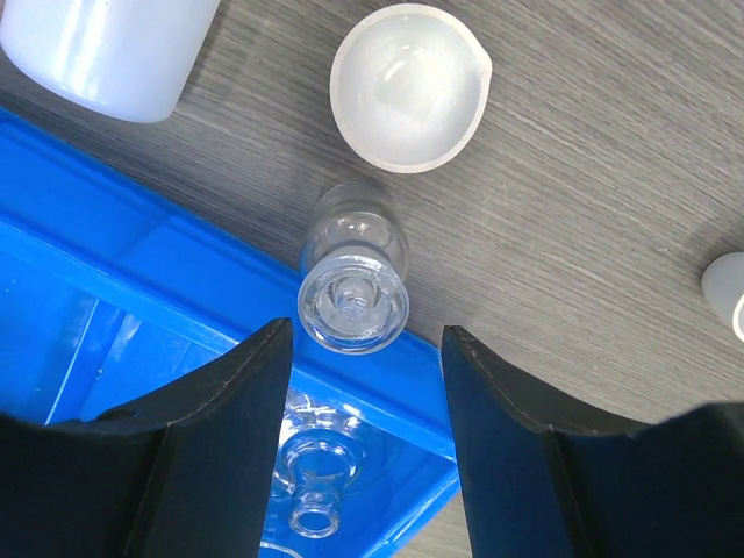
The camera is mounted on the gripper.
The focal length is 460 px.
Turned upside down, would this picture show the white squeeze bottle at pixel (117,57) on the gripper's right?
Yes
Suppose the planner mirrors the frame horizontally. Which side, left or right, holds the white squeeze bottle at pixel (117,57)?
Right
